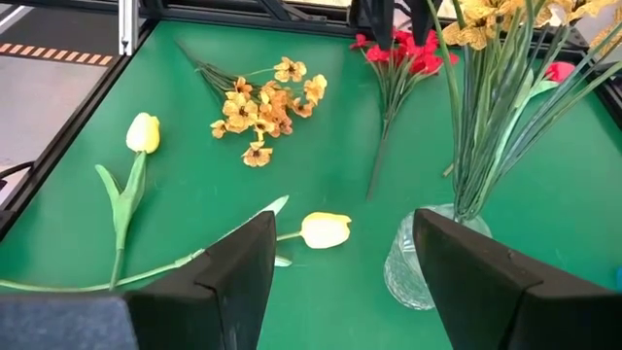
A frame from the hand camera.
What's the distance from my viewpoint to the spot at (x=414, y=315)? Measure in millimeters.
Somewhere near 277mm.

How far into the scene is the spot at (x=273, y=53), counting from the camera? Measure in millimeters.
Maybe 503mm.

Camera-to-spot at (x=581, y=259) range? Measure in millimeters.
319mm.

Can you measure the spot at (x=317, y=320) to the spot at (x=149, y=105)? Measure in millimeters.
Close to 342mm.

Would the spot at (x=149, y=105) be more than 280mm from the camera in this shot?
yes

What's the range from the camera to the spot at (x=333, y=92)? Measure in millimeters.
Roughly 454mm.

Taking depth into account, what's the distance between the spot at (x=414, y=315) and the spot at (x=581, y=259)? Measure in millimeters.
My estimate is 195mm.

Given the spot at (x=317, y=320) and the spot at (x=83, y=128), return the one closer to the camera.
The spot at (x=317, y=320) is in front.

